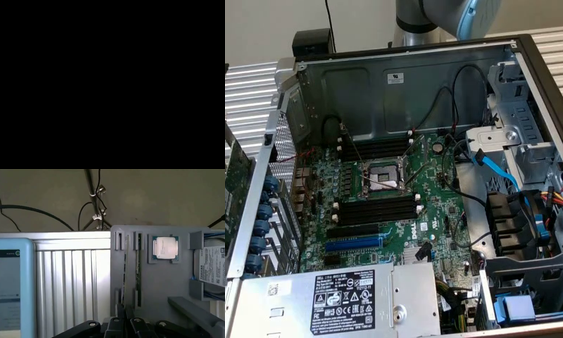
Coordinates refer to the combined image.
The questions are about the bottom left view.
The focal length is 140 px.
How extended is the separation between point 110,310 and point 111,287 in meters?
0.050

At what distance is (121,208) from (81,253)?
94.6 cm

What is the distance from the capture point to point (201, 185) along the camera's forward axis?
1206 mm

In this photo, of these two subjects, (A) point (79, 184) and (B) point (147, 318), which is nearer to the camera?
(B) point (147, 318)

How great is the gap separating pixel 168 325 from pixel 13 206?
394 mm

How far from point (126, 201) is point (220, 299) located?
105.6 cm

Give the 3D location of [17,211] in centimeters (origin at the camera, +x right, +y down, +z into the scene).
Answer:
(-74.2, -32.9, 111.0)

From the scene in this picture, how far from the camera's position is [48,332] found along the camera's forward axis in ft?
0.925

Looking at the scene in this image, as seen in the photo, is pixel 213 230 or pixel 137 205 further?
pixel 137 205

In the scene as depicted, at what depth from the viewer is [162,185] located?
1184 millimetres

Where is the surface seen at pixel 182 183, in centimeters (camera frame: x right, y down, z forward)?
(58.1, -58.4, 119.5)

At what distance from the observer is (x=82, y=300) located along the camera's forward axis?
0.288 m

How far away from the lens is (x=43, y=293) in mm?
283

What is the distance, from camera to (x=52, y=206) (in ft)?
3.686

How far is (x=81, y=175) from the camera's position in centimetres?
114.0

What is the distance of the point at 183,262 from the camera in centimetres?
29.2

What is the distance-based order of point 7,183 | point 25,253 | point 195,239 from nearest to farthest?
point 25,253 → point 195,239 → point 7,183
